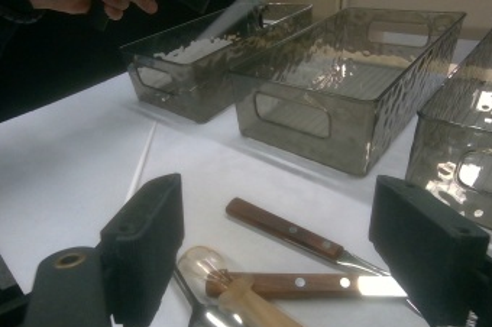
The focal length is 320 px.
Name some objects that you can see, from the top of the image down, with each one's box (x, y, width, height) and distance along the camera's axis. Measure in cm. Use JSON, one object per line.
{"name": "clear gray plastic bin", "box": [122, 3, 191, 120], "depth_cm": 35.4}
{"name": "clear gray plastic bin", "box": [230, 7, 235, 168], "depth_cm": 33.3}
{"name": "wooden handled knife", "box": [205, 272, 202, 28], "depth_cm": 20.0}

